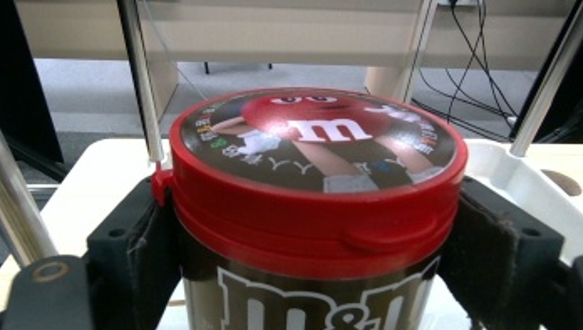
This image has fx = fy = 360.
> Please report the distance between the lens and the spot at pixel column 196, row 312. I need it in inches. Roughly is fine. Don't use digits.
three inches
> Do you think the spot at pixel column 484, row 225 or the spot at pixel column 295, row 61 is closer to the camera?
the spot at pixel column 484, row 225
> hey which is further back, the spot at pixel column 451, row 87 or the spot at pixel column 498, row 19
the spot at pixel column 451, row 87
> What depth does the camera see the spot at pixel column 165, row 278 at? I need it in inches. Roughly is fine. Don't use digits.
three inches
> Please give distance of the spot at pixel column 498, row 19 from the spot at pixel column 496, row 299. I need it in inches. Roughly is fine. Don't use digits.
sixty-eight inches
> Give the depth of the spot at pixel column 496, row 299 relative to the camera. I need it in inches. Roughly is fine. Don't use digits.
three inches
